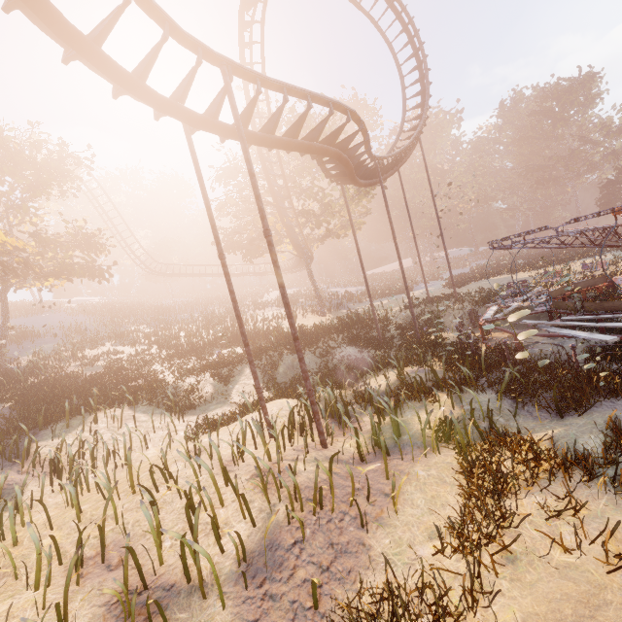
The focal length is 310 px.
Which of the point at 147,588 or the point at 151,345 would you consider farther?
the point at 151,345

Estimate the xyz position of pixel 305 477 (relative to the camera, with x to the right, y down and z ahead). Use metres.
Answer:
(-0.11, 3.46, 6.45)

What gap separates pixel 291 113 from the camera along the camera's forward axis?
1098 inches

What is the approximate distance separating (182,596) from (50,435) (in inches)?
413

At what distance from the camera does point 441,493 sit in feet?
18.9

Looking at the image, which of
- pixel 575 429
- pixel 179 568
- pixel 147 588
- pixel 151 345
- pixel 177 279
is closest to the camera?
pixel 147 588

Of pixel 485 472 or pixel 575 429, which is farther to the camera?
pixel 575 429

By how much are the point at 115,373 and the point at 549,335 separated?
68.2 ft

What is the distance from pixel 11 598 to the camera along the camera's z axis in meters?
4.77

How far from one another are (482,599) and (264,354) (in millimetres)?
14946

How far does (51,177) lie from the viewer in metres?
20.9

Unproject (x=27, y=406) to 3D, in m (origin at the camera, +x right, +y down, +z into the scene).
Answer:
(-13.39, 4.52, 14.70)

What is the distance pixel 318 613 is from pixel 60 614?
11.2 ft

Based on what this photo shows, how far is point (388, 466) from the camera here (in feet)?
22.2

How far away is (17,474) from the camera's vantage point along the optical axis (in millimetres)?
9500

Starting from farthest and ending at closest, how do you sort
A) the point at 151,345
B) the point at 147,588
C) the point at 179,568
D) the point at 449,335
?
the point at 151,345 → the point at 449,335 → the point at 179,568 → the point at 147,588

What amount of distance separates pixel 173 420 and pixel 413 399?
387 inches

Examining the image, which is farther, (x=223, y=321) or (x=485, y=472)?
(x=223, y=321)

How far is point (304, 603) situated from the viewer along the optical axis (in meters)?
4.29

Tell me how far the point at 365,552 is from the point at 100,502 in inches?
248

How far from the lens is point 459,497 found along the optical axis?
561cm

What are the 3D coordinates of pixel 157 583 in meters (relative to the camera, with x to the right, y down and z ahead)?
(-2.37, 4.23, 4.82)

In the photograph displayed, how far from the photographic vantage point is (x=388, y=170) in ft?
62.5
